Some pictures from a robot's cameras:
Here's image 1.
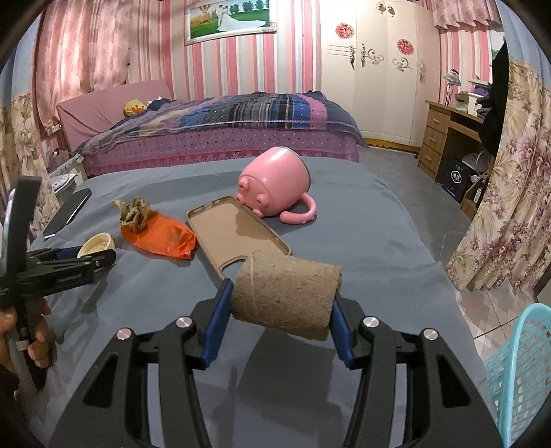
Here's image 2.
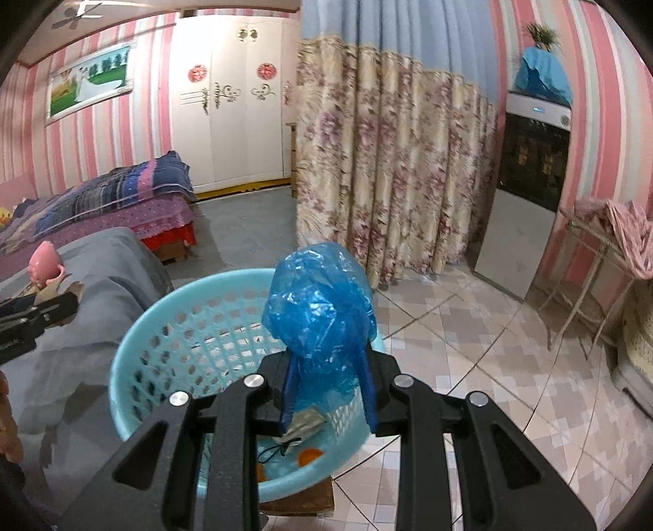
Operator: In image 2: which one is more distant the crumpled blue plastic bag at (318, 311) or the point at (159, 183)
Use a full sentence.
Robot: Looking at the crumpled blue plastic bag at (318, 311) and the point at (159, 183), the one further back is the point at (159, 183).
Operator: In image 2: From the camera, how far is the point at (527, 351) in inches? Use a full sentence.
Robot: The camera sees the point at (527, 351) at a depth of 29.5 in.
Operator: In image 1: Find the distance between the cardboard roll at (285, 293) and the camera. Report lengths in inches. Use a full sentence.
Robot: The cardboard roll at (285, 293) appears at a camera distance of 4.0 in.
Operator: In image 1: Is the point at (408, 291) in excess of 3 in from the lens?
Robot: yes
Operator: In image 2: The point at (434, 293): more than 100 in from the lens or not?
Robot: no
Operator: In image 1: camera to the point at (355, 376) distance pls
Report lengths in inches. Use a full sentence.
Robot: The point at (355, 376) lies at roughly 4.6 in from the camera.
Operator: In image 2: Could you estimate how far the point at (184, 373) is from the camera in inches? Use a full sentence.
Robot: Relative to the camera, the point at (184, 373) sits at a depth of 10.1 in.
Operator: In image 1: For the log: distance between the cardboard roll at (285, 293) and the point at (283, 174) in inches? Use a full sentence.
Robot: The distance of the cardboard roll at (285, 293) from the point at (283, 174) is about 6.6 in.
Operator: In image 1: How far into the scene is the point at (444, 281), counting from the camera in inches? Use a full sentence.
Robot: The z-distance from the camera to the point at (444, 281) is 6.7 in.
